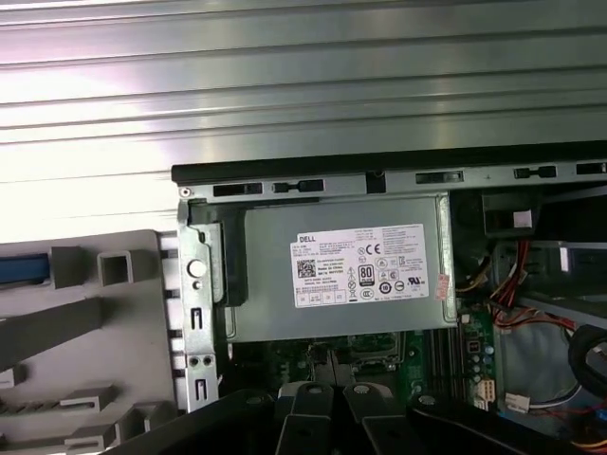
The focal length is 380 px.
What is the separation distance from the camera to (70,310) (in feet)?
1.049

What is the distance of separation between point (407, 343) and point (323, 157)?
22.8 cm

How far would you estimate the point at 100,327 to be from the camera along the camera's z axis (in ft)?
1.191

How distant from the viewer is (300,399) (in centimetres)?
10.9

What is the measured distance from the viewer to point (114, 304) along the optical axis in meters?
0.365

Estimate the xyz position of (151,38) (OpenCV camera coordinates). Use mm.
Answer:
(-154, -196, 376)

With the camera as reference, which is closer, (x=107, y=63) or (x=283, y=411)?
(x=283, y=411)

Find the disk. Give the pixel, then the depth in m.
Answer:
(20,268), 0.299 m

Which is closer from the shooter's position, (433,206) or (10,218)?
(433,206)

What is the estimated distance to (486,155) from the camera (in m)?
0.207

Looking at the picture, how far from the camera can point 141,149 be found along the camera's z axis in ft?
1.227

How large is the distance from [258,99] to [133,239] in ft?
0.612

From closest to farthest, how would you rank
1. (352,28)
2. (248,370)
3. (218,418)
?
(218,418) → (248,370) → (352,28)

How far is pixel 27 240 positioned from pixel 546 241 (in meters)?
0.476

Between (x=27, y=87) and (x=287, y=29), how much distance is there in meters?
0.269

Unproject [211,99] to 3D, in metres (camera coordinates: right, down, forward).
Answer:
(-0.092, -0.134, 0.376)

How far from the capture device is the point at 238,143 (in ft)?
1.230

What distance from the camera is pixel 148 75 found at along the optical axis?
0.376 m
